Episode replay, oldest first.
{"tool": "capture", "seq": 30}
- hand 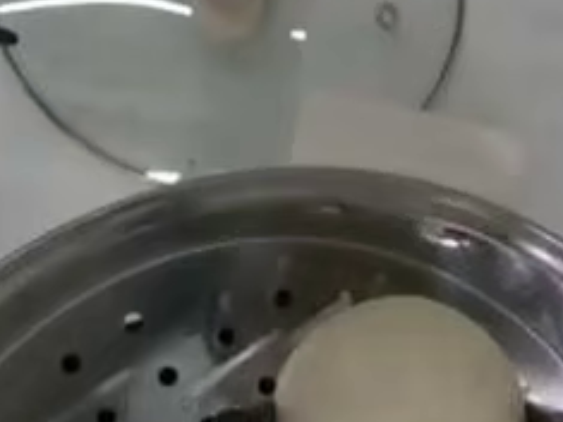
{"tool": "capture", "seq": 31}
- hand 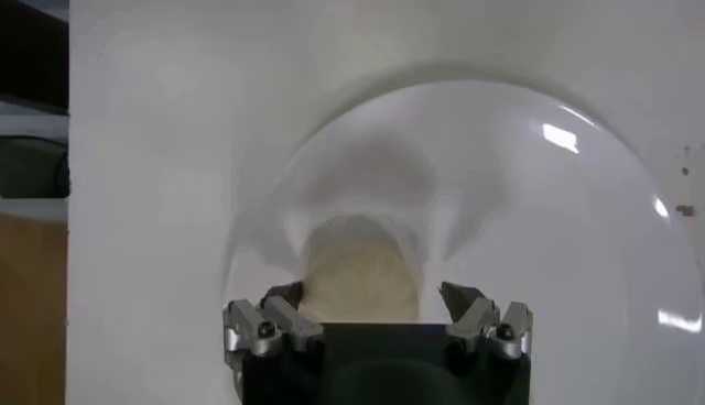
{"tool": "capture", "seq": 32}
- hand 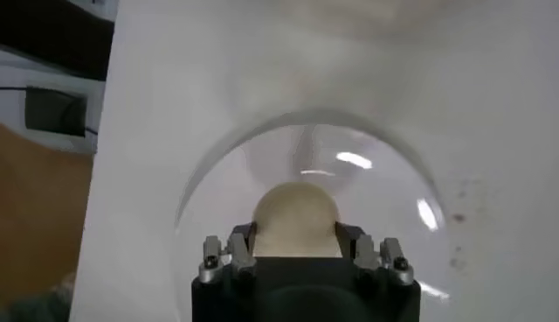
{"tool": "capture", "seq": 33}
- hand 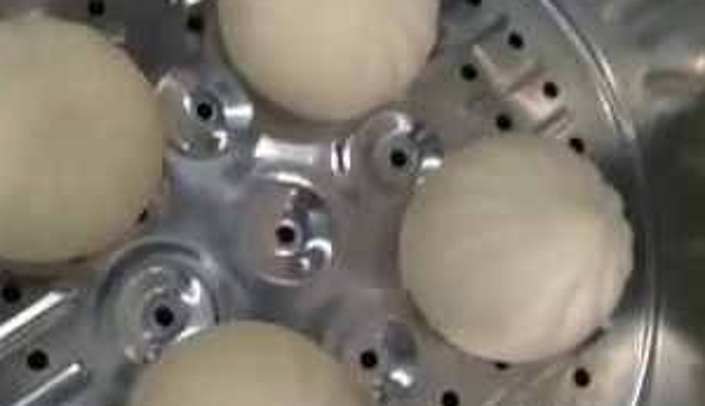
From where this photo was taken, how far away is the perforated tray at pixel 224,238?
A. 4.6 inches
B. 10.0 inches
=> B. 10.0 inches
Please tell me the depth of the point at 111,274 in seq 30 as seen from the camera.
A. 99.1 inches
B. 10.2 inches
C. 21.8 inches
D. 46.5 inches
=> B. 10.2 inches
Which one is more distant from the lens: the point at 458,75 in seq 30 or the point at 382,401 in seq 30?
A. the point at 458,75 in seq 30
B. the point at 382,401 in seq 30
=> A. the point at 458,75 in seq 30
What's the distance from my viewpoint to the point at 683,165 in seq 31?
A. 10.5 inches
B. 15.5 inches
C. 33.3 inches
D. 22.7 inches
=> A. 10.5 inches
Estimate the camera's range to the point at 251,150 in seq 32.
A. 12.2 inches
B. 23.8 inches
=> A. 12.2 inches
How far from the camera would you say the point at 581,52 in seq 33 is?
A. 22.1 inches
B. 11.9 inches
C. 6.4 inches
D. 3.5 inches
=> B. 11.9 inches
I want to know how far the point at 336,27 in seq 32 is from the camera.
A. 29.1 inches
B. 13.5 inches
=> B. 13.5 inches
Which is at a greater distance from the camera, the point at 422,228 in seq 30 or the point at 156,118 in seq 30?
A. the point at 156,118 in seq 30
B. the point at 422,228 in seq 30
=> A. the point at 156,118 in seq 30
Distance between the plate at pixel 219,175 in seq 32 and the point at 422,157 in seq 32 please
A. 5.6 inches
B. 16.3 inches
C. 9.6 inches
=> C. 9.6 inches
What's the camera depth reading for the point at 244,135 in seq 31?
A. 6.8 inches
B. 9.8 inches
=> B. 9.8 inches
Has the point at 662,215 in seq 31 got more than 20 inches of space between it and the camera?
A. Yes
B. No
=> B. No
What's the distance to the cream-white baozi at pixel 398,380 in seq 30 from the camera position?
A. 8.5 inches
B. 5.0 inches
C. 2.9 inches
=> A. 8.5 inches
